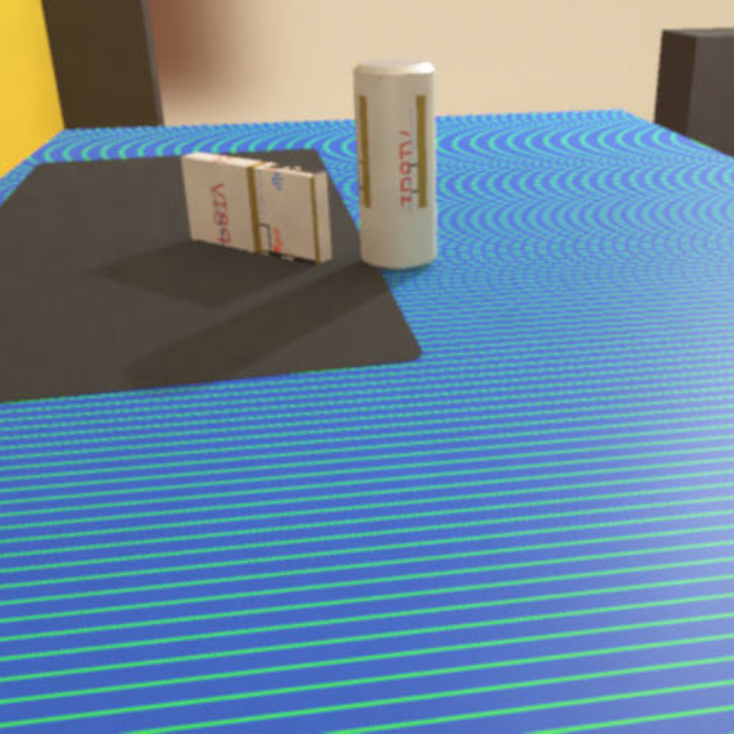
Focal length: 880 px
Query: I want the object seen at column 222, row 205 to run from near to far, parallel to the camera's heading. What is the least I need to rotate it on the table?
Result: 51°
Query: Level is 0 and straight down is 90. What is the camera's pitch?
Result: 25°
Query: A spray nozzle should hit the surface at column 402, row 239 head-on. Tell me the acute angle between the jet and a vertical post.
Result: 90°
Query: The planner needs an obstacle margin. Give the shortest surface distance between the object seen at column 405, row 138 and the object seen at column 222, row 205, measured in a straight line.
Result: 2.2 centimeters
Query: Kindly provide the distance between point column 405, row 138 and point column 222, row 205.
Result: 16.5 centimeters
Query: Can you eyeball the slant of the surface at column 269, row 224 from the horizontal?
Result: 90°
